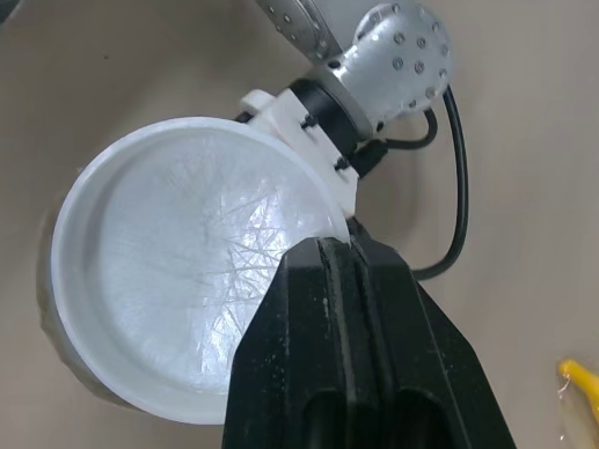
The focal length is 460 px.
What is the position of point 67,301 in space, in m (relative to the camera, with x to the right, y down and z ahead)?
(-0.050, 0.017, 0.098)

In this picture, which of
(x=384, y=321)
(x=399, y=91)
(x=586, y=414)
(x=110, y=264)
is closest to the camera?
(x=384, y=321)

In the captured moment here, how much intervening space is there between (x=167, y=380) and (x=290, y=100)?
127 millimetres

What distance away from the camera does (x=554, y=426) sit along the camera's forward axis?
36.0 cm

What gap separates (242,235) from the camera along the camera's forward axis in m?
0.110

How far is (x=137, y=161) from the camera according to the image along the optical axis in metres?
0.101

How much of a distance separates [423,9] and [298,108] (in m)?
0.076

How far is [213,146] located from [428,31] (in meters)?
0.144

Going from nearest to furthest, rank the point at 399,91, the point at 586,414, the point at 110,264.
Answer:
the point at 110,264, the point at 399,91, the point at 586,414

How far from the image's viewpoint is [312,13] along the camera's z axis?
19.7 cm

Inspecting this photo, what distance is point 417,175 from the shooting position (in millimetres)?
316

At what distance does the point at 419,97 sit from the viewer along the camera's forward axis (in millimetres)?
209

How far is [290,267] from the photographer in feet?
0.250

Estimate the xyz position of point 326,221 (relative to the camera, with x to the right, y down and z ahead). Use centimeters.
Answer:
(0.6, -0.1, 10.8)

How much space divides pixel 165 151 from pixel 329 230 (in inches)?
1.67

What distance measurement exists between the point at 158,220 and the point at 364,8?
0.148 m

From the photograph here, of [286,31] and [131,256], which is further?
[286,31]

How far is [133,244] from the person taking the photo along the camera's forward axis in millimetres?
106

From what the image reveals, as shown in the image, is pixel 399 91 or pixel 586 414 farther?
pixel 586 414

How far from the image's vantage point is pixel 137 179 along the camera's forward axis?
10.3 cm

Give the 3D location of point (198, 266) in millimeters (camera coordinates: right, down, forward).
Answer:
(-24, 10, 110)

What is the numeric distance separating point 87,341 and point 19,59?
0.208 metres

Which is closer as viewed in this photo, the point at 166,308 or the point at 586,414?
the point at 166,308
